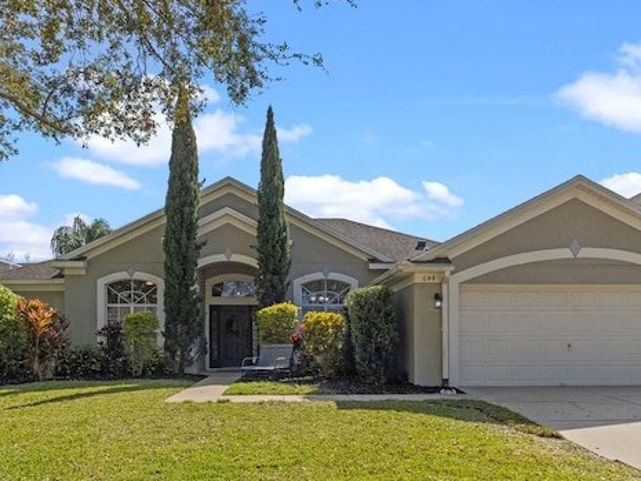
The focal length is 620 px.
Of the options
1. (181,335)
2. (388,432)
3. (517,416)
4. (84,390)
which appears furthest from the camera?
(181,335)

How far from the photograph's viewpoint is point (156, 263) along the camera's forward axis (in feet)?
57.3

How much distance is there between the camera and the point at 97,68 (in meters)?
9.06

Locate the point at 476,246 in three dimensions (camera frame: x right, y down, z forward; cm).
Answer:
(311, 11, 1229)

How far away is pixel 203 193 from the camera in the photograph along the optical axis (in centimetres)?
1789

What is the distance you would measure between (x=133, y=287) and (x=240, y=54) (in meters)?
10.9

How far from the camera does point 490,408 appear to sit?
366 inches

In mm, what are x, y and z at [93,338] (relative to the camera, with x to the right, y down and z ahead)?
(-6316, 2728, 17333)

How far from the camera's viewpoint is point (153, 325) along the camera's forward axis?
1471cm

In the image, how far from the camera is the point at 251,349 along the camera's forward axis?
63.5 ft

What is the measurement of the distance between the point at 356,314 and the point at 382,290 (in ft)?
2.43

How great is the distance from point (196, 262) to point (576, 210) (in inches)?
368

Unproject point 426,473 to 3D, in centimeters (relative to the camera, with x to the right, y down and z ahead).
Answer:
(97, 212, 556)

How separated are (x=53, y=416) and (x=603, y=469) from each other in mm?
7082

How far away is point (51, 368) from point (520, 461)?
1134cm

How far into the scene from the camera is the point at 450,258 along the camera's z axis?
12.2 meters

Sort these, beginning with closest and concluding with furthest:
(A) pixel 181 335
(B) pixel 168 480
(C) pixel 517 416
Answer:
(B) pixel 168 480
(C) pixel 517 416
(A) pixel 181 335

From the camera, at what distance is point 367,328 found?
12.4 m

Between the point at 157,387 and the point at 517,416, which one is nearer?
the point at 517,416

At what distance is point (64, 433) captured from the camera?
7578 mm

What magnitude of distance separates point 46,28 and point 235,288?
38.4 feet

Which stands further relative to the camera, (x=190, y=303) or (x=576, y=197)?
(x=190, y=303)

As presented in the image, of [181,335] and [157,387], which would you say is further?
[181,335]
